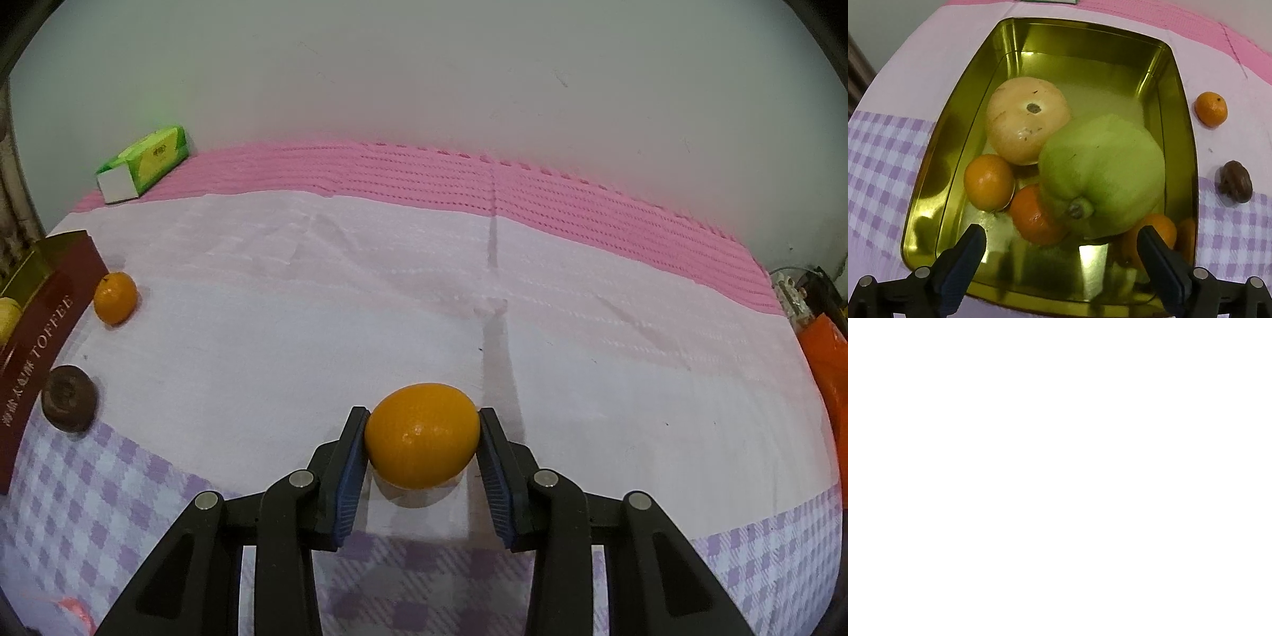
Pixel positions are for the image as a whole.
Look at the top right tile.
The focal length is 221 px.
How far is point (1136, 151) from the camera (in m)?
0.09
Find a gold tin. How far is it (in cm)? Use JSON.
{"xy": [1191, 154], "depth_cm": 13.4}
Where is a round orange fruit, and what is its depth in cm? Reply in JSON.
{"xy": [988, 183], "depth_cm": 13.5}
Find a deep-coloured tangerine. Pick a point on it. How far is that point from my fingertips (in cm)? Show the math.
Where the fingertips would meet: at (1059, 224), depth ≈ 13.1 cm
Deep-coloured tangerine: at (1033, 216), depth ≈ 12.7 cm
Ahead = object depth - fingertip depth = 12.7 - 13.1 = -0.4 cm
Right of the fingertips ≈ -1.6 cm
Down from the fingertips ≈ -0.5 cm
Straight-line distance = √(ahead² + right² + down²) = √((-0.4)² + (-1.6)² + (-0.5)²) = 1.7 cm
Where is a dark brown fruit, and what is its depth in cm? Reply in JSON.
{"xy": [1236, 181], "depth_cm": 14.8}
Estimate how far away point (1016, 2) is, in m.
0.28
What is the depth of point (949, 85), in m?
0.21
